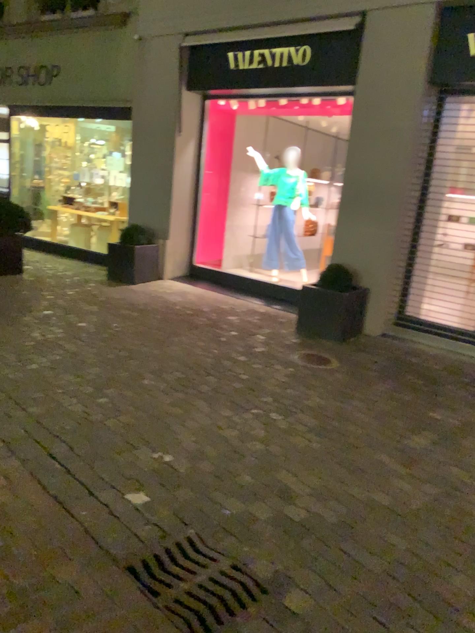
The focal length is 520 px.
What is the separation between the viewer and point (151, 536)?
214 centimetres

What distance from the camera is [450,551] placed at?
2.21 m

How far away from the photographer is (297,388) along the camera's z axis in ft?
12.5

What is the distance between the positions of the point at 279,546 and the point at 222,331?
295 centimetres

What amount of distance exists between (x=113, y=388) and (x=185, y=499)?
4.28ft

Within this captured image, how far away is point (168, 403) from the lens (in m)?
3.35

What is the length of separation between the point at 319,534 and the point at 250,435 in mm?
866

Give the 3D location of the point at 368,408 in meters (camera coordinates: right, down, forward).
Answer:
(0.90, 0.67, 3.57)

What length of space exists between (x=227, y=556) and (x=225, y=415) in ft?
4.00

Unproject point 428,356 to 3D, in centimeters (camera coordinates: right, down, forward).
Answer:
(179, 44, 490)

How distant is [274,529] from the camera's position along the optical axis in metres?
2.26

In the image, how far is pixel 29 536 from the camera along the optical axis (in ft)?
6.68

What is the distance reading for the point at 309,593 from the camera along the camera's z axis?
191 centimetres

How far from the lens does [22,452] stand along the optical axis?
262cm

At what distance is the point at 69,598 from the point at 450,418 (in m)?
2.69

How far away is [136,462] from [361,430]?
1.40m

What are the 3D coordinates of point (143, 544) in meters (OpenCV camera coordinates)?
(-0.37, 0.94, 2.09)

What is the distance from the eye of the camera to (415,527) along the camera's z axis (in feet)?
7.70
